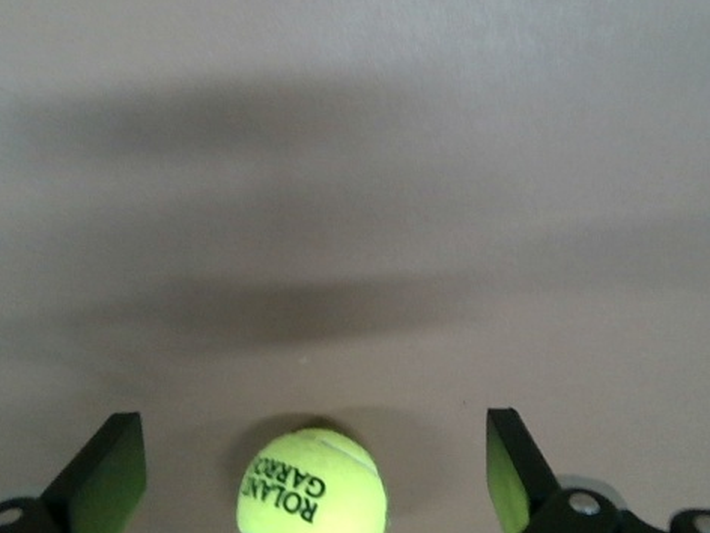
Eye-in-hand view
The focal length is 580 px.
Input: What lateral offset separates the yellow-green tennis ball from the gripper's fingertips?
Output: Just about 0.6 centimetres to the left.
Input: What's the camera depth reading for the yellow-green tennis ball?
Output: Somewhere near 24.2 centimetres.
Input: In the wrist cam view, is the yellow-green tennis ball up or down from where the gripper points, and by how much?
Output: Just 7.1 centimetres down.
